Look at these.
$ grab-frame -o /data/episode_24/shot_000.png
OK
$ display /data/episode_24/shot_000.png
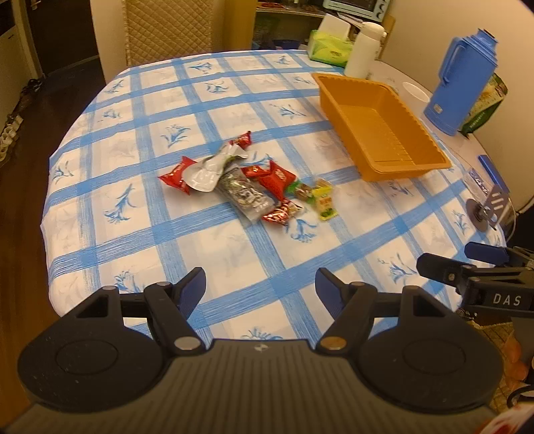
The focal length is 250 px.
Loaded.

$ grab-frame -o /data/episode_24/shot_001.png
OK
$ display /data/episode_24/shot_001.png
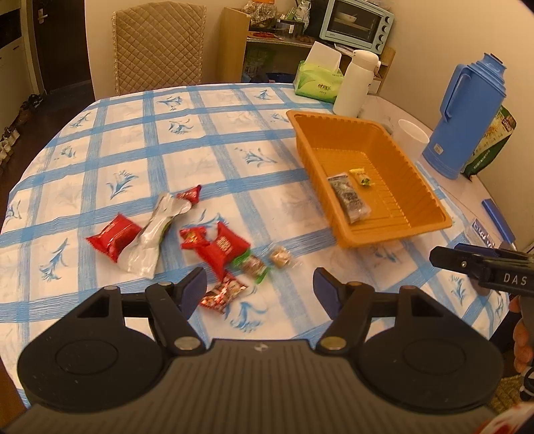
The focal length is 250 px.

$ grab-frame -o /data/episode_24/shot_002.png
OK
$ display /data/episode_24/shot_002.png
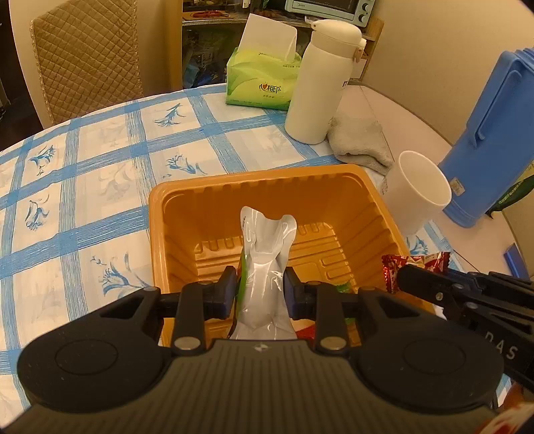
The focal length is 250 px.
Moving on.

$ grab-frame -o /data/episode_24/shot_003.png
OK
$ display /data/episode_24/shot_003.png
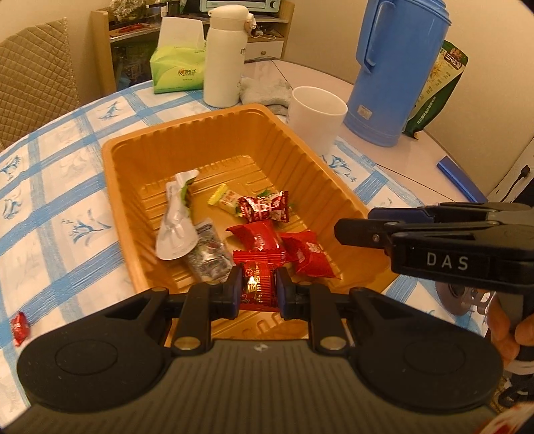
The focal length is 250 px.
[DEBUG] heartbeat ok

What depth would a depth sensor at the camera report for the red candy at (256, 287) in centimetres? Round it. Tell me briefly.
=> Roughly 14 centimeters from the viewpoint.
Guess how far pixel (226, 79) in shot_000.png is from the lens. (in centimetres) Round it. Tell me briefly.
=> Its depth is about 51 centimeters.
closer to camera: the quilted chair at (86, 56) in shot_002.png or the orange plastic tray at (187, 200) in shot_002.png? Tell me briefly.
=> The orange plastic tray, by the look of it.
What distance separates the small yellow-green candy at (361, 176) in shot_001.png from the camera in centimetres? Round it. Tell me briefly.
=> That's 41 centimeters.
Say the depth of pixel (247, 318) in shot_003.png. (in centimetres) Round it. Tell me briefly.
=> I'd say 21 centimeters.
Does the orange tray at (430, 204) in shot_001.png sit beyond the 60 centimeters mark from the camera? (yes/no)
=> No
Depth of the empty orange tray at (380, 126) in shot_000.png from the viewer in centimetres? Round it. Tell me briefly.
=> About 49 centimeters from the camera.
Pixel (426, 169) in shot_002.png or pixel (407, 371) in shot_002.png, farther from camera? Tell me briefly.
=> That would be pixel (426, 169) in shot_002.png.
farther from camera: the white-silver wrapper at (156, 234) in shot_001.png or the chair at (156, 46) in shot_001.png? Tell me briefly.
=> The chair sits farther back.
